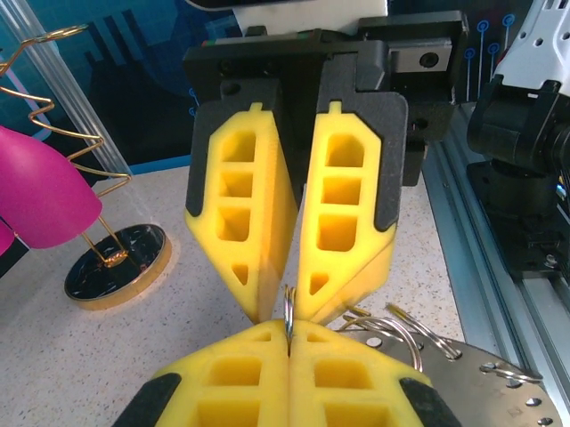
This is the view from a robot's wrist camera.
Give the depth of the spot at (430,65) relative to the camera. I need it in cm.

It's about 11.8 cm away.

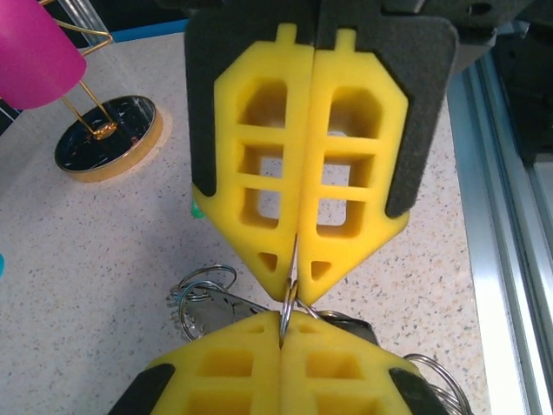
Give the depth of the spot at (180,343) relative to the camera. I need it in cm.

It's about 29.0 cm away.

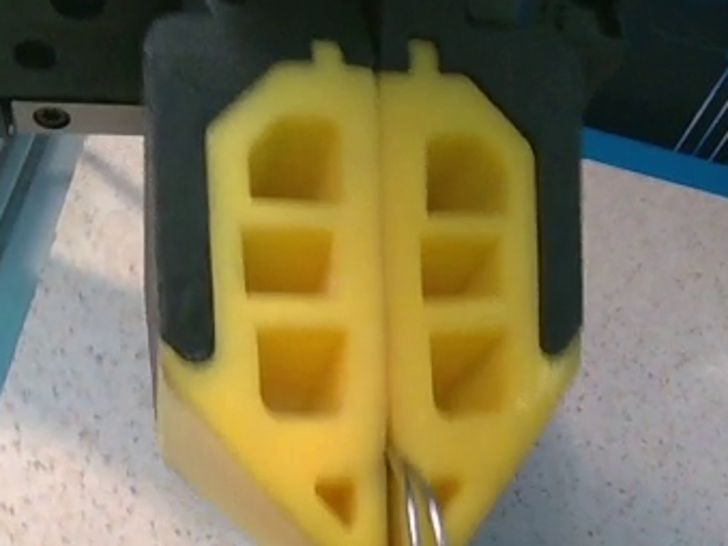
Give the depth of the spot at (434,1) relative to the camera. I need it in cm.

It's about 10.5 cm away.

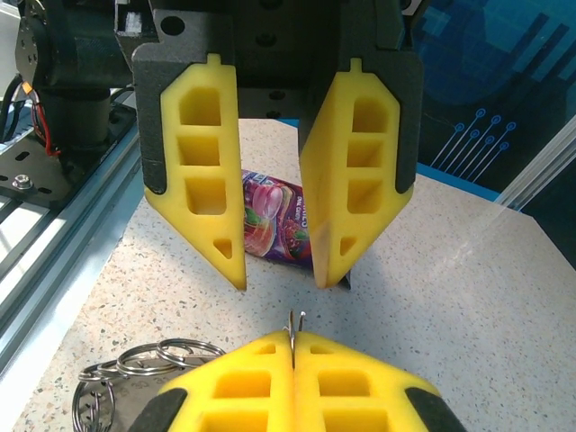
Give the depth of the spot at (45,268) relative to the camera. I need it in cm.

It's about 26.8 cm away.

